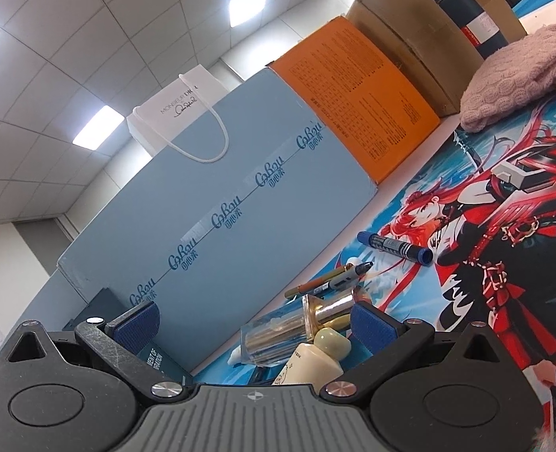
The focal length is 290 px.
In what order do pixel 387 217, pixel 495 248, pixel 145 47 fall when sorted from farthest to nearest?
pixel 145 47 → pixel 387 217 → pixel 495 248

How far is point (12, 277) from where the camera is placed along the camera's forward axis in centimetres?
207.8

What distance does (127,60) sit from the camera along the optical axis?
229.8cm

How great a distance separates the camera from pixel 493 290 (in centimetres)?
14.4

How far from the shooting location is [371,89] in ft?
1.590

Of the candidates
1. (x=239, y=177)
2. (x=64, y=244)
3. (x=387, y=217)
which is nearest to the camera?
(x=387, y=217)

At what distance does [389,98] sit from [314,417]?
1.818 feet

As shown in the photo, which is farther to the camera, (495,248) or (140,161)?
(140,161)

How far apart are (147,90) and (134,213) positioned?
3.467 metres

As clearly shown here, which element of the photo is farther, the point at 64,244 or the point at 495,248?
the point at 64,244

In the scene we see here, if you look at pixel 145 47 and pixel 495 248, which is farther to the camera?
pixel 145 47

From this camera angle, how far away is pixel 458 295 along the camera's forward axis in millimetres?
167

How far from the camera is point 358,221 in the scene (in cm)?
44.2

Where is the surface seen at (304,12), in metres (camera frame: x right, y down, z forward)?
(0.497, -3.434, 3.857)

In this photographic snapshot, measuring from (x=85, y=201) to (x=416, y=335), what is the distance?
4821 millimetres

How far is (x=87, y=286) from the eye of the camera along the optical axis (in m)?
0.385

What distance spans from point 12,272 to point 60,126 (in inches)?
63.24

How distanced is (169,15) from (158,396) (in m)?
3.115

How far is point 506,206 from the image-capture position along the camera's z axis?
0.613 feet

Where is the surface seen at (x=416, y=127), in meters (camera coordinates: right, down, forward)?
(0.263, -0.185, 0.492)

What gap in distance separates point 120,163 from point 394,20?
430.7 cm

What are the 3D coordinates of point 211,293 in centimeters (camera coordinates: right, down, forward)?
(-9.8, 10.0, 42.3)

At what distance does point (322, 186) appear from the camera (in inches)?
17.92
